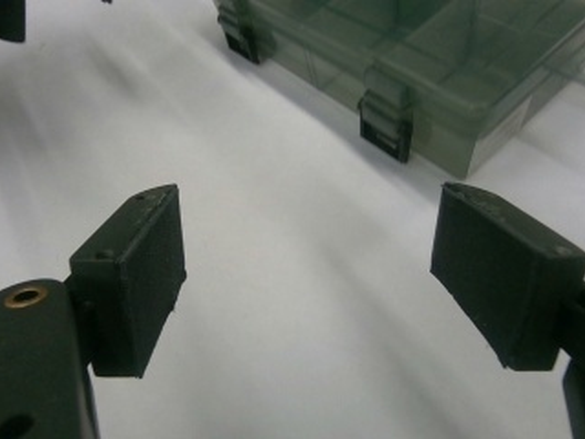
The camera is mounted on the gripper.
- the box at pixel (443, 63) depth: 0.154 m.
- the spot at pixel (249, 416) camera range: 0.148 m.
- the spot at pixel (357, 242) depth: 0.173 m.
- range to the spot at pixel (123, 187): 0.223 m.
